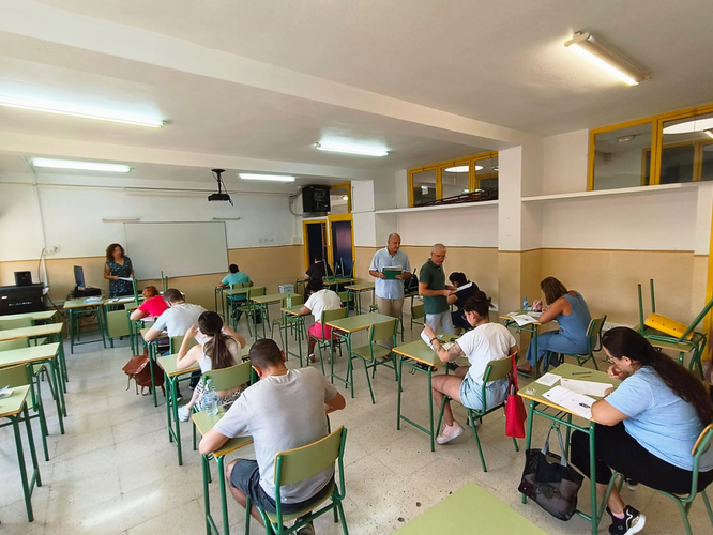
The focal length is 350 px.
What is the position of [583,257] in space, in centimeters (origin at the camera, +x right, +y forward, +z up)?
(323, 494, 14)

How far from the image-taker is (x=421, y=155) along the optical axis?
19.9 feet

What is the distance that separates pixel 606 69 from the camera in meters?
2.72

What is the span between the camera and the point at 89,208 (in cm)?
724

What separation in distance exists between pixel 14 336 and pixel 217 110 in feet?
10.9

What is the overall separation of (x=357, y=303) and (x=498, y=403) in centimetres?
471

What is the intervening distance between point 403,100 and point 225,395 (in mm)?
3007

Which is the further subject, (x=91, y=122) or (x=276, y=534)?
(x=91, y=122)

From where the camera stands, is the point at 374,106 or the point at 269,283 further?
the point at 269,283

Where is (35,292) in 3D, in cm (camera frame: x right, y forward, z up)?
(-531, 605, -42)

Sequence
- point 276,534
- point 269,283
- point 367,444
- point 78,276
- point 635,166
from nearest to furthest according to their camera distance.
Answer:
point 276,534
point 367,444
point 635,166
point 78,276
point 269,283

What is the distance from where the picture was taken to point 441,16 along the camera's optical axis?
2065 mm

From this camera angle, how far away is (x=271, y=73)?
265cm

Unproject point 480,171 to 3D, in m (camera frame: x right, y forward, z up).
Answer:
(2.14, 6.06, 1.65)

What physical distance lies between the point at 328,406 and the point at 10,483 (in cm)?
262

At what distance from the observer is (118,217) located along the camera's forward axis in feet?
24.8

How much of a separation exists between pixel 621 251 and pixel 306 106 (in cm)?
438

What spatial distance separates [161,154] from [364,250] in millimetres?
4313

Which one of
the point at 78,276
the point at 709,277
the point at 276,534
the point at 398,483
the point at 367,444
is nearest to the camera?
the point at 276,534

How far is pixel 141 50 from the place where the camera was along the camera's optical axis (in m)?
2.21

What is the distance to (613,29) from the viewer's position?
2.24m

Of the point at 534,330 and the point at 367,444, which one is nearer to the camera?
the point at 367,444

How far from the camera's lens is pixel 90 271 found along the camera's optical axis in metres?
7.34
